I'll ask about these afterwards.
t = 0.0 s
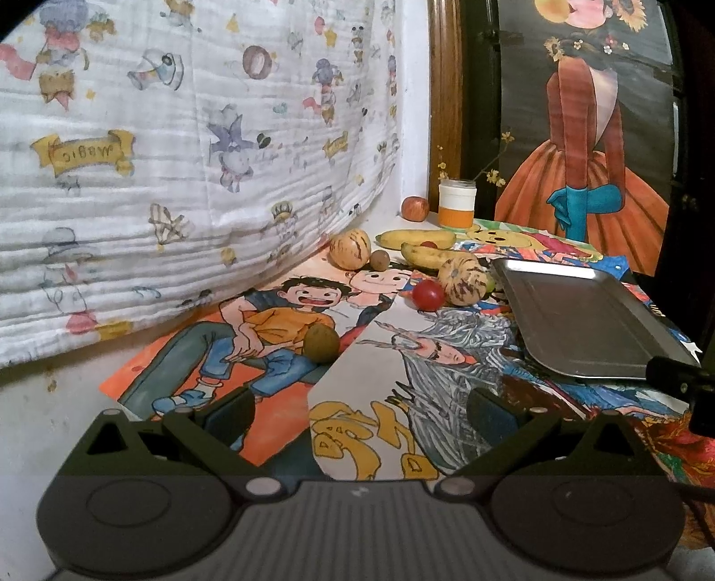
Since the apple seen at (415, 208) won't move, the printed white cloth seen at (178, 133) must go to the right in the image to meet it.
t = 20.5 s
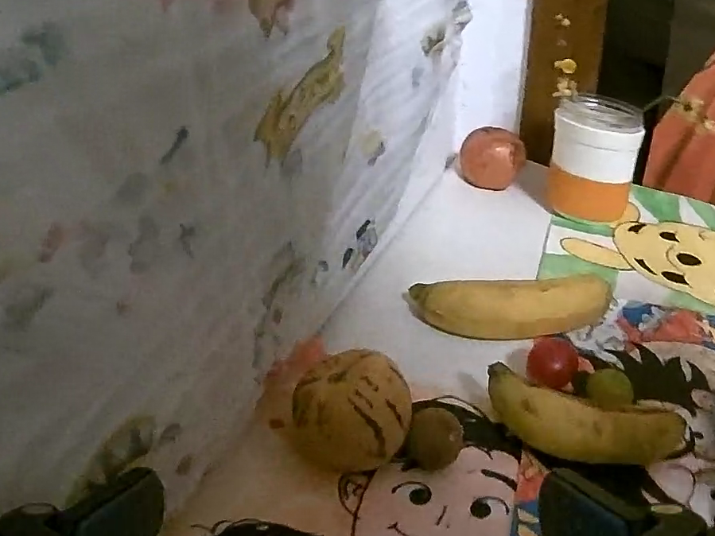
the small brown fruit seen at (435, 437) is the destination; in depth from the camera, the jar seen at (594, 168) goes closer
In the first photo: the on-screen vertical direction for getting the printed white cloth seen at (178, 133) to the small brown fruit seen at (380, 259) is down
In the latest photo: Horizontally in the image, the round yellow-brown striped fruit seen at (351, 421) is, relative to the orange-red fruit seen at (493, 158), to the left.
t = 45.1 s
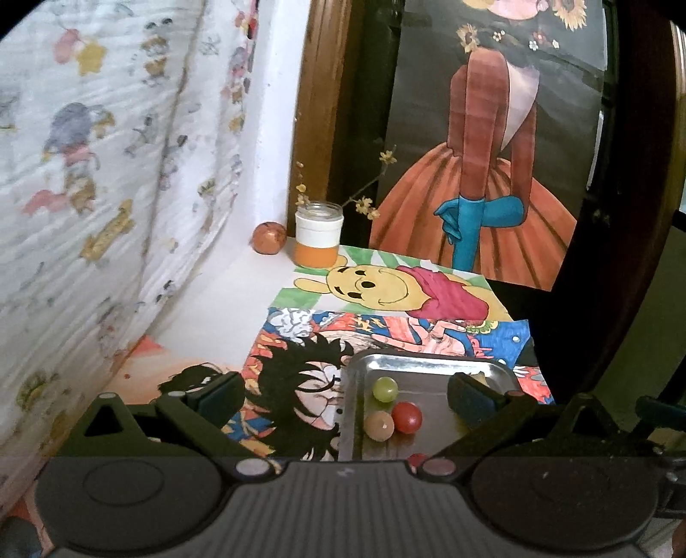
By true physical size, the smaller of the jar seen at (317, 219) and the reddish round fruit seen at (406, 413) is the reddish round fruit.
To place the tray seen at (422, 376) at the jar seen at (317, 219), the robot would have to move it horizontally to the left in the image.
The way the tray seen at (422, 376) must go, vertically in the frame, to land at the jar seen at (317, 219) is up.
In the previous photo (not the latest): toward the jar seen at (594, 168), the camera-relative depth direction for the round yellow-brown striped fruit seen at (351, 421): farther
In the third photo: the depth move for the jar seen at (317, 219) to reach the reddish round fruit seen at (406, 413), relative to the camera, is closer
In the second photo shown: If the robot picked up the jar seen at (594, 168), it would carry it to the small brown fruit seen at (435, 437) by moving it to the left in the frame.
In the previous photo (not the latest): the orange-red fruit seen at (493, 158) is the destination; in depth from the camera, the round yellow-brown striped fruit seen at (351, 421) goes farther
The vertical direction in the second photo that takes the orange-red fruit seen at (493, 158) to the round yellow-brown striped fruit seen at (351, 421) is down.
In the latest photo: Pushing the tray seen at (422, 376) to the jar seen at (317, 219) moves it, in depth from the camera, farther
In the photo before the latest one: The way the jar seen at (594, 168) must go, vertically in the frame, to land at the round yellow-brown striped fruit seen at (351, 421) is down.
